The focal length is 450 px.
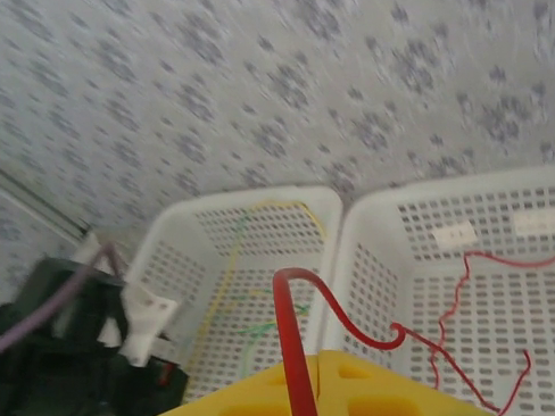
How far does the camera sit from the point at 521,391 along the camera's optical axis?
363 mm

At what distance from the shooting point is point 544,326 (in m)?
0.38

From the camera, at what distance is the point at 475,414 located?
0.06m

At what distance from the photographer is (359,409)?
0.07m

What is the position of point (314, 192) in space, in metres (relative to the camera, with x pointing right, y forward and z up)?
(0.041, 0.489, 0.017)

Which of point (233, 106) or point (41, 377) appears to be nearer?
point (41, 377)

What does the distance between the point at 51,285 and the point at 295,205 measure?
0.26m

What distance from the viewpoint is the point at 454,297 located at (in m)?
0.44

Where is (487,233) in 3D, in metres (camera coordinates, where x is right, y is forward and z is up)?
(0.207, 0.422, -0.025)

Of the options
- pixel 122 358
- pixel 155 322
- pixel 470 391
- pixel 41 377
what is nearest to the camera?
pixel 41 377

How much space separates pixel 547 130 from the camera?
0.34m

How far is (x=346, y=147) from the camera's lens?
0.44 metres

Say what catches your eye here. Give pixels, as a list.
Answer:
- arching red wire (286, 308)

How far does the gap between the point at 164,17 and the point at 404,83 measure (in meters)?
0.21

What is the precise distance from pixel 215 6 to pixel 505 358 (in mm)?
393

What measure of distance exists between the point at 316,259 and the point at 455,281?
0.17 m

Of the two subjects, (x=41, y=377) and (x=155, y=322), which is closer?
(x=41, y=377)

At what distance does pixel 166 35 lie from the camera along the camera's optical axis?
15.80 inches
